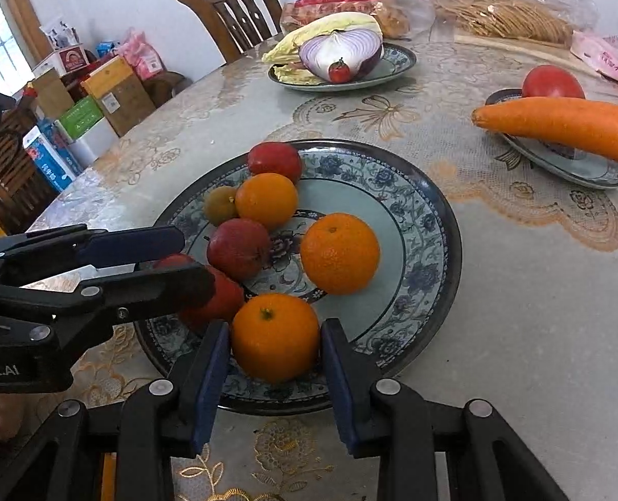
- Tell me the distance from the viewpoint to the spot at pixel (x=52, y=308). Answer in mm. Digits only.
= 75
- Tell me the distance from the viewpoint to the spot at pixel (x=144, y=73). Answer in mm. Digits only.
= 1363
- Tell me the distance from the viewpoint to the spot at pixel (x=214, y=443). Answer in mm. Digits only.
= 114
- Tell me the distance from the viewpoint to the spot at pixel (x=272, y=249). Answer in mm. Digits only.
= 172
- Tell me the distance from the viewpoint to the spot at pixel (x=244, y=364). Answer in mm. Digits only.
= 110
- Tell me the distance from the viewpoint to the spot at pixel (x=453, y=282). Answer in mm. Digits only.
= 123
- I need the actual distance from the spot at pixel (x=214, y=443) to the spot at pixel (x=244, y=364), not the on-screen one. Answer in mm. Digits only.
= 46
